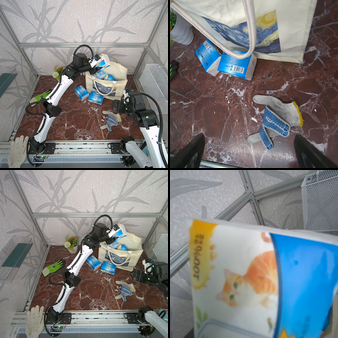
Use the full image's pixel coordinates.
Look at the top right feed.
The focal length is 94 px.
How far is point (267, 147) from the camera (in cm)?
31.3
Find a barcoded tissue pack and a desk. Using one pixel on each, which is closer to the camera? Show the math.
Barcoded tissue pack: pixel (236, 64), depth: about 34.9 cm
Desk: pixel (204, 110), depth: about 45.2 cm
Comparison: 34.9 < 45.2
Closer to the camera: barcoded tissue pack
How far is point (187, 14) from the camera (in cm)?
20.9
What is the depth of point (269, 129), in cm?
32.2
